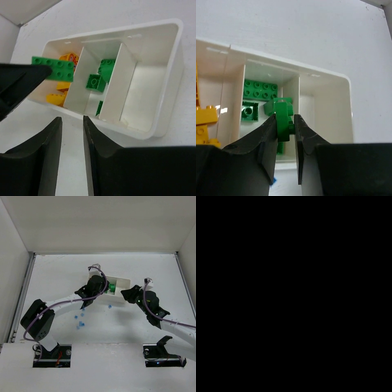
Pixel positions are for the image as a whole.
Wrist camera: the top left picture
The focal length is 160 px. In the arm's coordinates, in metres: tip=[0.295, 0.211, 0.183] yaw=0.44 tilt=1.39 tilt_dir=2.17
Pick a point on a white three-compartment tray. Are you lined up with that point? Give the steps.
White three-compartment tray: pixel (170, 81)
Going straight down, the gripper lands at: (141, 144)
Offset right in the image ≈ 0.074 m
Offset up in the image ≈ 0.048 m
Image right, in the arm's axes = (cos(yaw), sin(yaw)) = (cos(0.44), sin(0.44)) = (0.905, 0.426)
Image up, in the arm's axes = (-sin(yaw), cos(yaw)) = (-0.426, 0.905)
Move = offset right × image right + offset up × image up = 0.074 × (0.905, 0.426) + 0.048 × (-0.426, 0.905) = (0.047, 0.075) m
Target = tip + move = (0.295, 0.211) + (0.047, 0.075) = (0.342, 0.286) m
Length of the move = √(0.047² + 0.075²) = 0.089 m
Lined up (within 0.02 m)? 0.089 ≥ 0.02, so no
